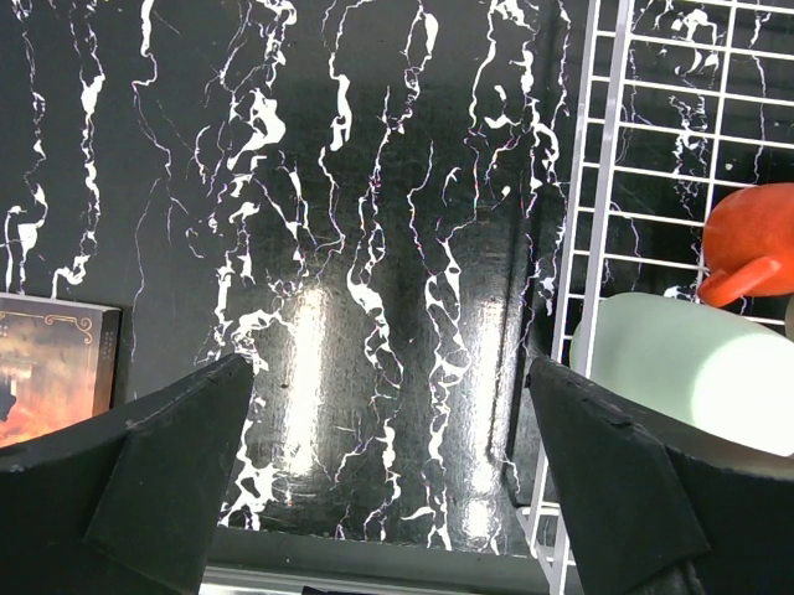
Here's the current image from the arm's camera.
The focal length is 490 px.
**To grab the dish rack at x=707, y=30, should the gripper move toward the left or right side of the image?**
Right

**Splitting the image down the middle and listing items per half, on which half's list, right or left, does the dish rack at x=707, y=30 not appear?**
Left

